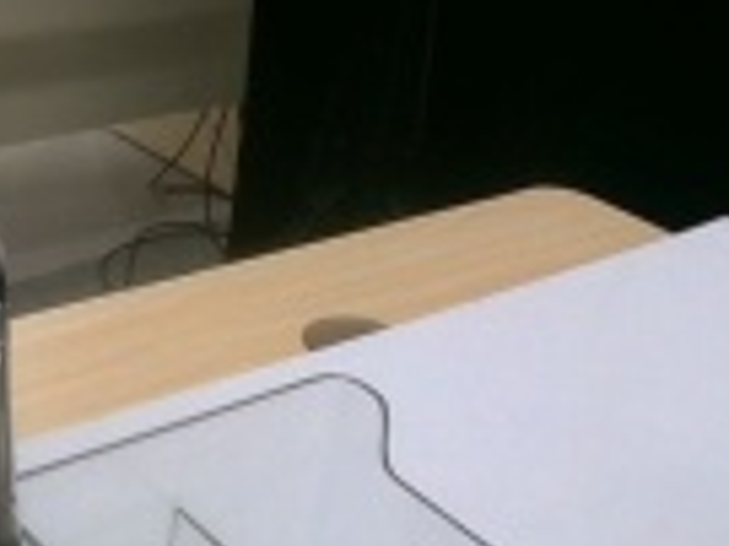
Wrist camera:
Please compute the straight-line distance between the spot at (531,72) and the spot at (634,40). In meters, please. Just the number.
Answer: 0.15
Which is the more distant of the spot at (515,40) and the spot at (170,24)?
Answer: spot at (170,24)
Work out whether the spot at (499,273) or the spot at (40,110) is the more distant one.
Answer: spot at (40,110)
